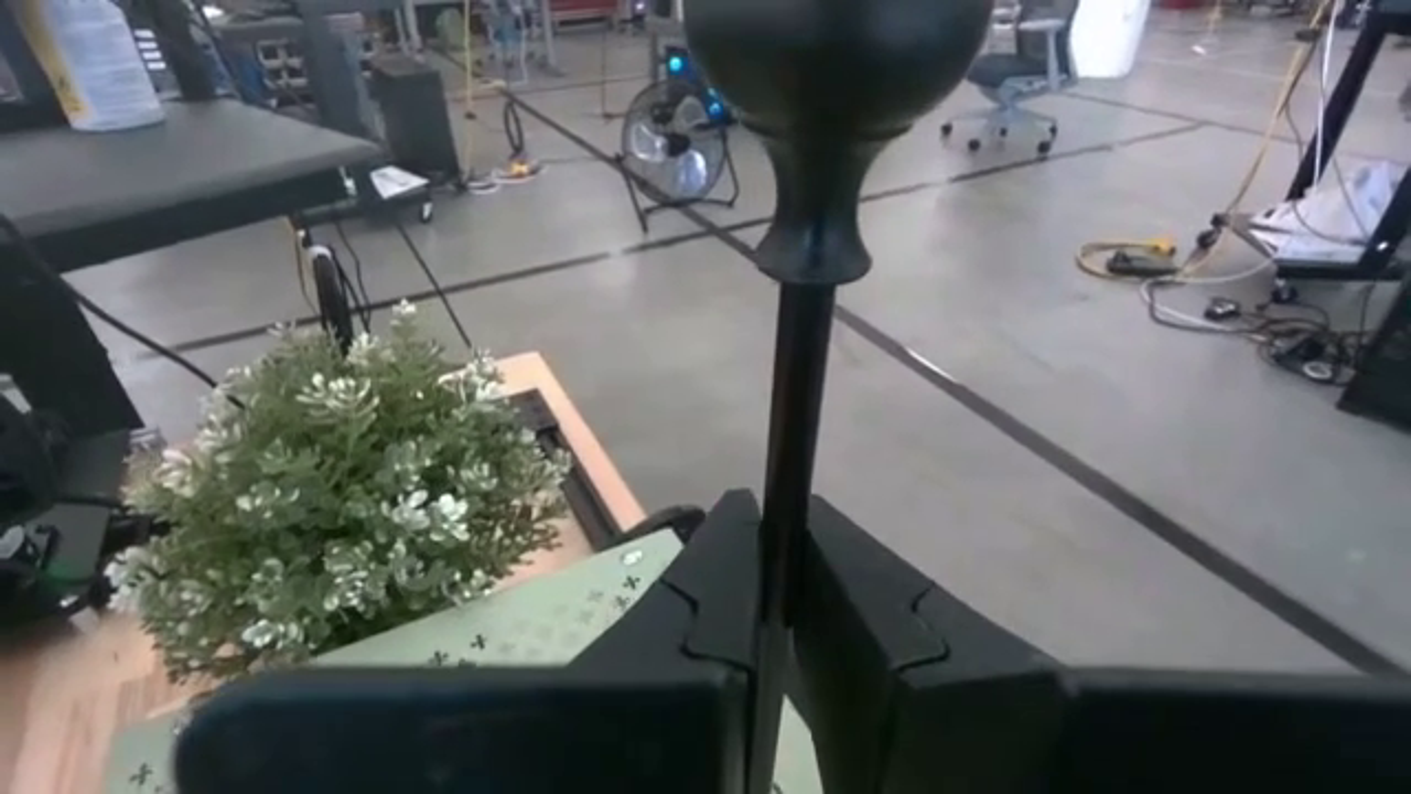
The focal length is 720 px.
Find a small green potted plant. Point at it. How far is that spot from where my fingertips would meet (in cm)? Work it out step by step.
Where the fingertips would meet: pixel (775, 522), depth: about 10.9 cm
Small green potted plant: pixel (356, 497), depth: about 28.9 cm
Ahead = object depth - fingertip depth = 28.9 - 10.9 = 18.0 cm
Right of the fingertips: about -15.2 cm
Down from the fingertips: about 2.1 cm
Total distance = sqrt(ahead^2 + right^2 + down^2) = sqrt(18.0^2 + (-15.2)^2 + 2.1^2) = 23.7 cm
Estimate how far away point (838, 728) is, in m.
0.075
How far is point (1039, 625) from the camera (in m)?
1.441
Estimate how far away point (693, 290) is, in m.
2.739
